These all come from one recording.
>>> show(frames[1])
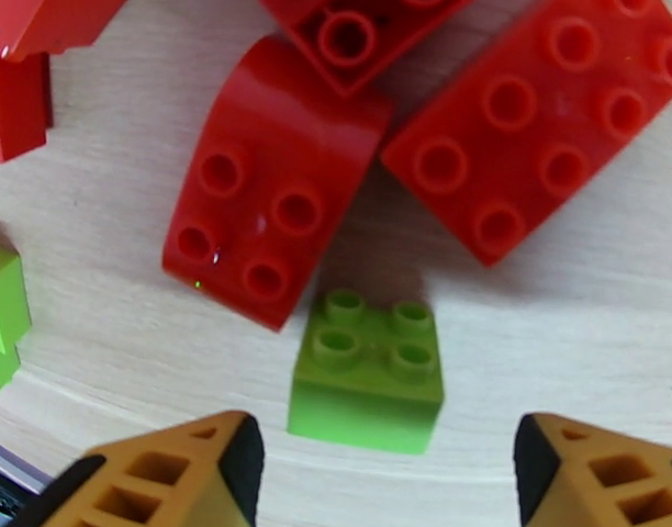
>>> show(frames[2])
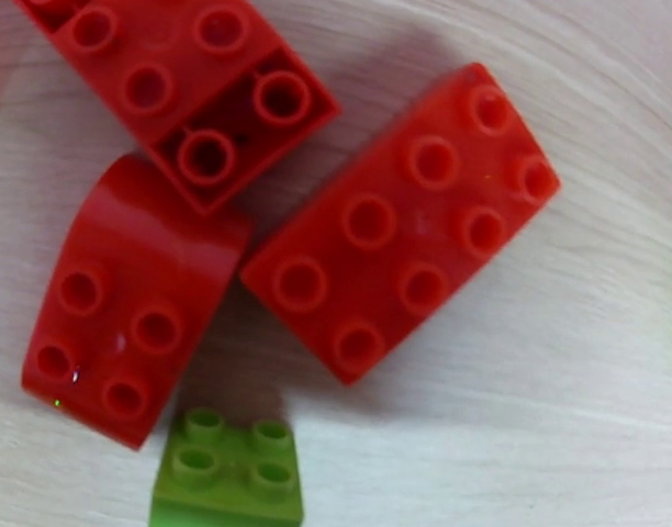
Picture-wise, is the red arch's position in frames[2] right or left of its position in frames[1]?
left
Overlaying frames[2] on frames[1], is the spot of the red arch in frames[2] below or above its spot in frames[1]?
below
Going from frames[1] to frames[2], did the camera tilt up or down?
up
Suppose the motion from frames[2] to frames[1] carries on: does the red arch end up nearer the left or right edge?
right
